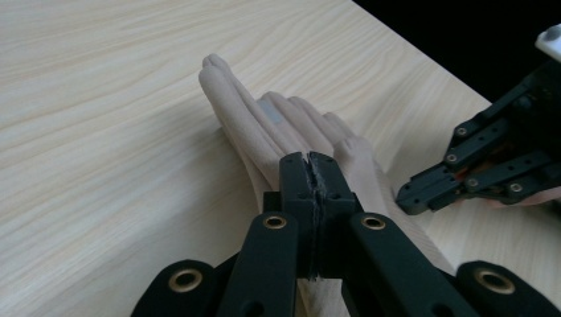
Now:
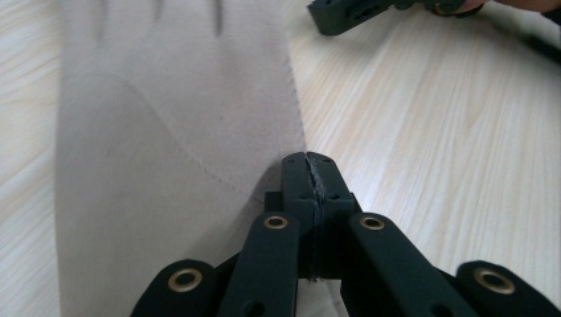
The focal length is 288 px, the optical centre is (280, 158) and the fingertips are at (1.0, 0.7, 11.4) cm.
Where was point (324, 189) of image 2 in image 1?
[455, 273]
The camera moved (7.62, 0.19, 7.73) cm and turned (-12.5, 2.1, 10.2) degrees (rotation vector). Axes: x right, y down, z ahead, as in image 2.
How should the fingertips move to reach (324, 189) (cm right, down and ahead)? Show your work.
In image 1: (455, 273)
Lens distortion: small
With the camera's turn undone = (455, 273) rotated by (12.5, -2.1, -10.2) degrees = (444, 175)
Parallax in x = 444 − 324 = 120 px
Pixels from centre = 444 − 280 = 164 px
Depth = (focal length × move right − pixels from centre × move ahead) / parallax = (288 × 7.62 − 164 × 7.73) / 120 = (2194.56 − 1267.72) / 120 = 926.84 / 120 = 7.7 cm
Right of the camera = (x − centre x) × depth / focal length = (324 − 280) × 7.7 / 288 = 1.2 cm
Down from the camera = (y − centre y) × depth / focal length = (189 − 158) × 7.7 / 288 = 0.8 cm
Offset = (right, down, depth) − fingertips = (1.2, 0.8, 7.7) − (1.0, 0.7, 11.4) = (0.2, 0.1, -3.7) cm
Would closing now pinch that exact spot? maybe
